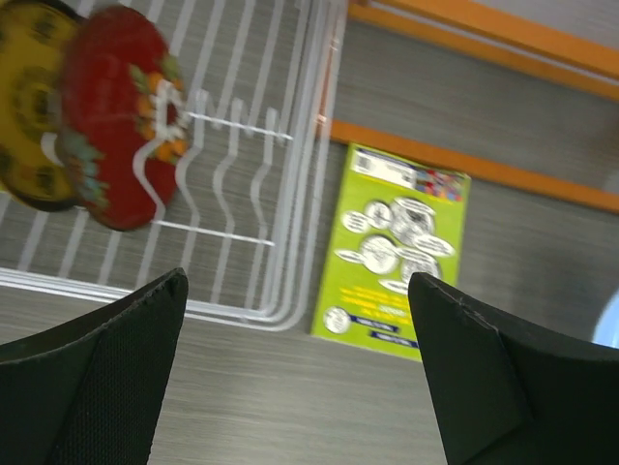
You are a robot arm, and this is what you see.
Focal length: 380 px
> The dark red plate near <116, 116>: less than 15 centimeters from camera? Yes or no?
no
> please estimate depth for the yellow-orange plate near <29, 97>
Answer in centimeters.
Looks like 26.1 centimeters.
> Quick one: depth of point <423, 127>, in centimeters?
Roughly 43.4 centimeters from the viewpoint.
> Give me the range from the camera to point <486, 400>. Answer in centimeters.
8.9 centimeters.
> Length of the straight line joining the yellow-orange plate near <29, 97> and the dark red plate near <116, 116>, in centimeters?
roughly 5.7 centimeters
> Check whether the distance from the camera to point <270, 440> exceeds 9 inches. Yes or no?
yes
